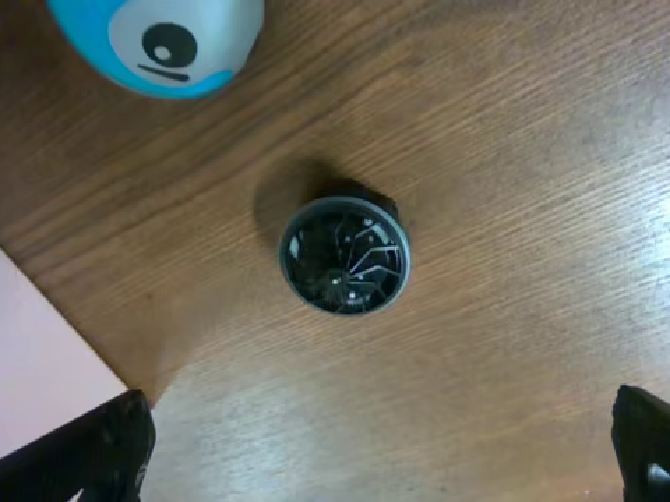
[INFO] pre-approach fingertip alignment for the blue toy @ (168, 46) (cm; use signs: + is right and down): -5.5, -7.1
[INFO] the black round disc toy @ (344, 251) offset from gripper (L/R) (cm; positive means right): -1.0
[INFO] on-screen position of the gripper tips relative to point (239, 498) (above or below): above
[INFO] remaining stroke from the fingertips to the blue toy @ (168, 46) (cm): 6.1
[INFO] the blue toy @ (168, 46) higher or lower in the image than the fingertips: higher
